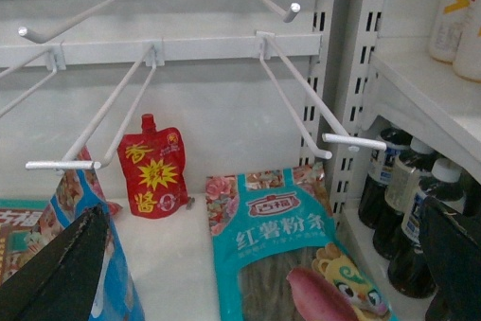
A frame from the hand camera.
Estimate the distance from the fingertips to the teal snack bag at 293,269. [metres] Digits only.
0.385
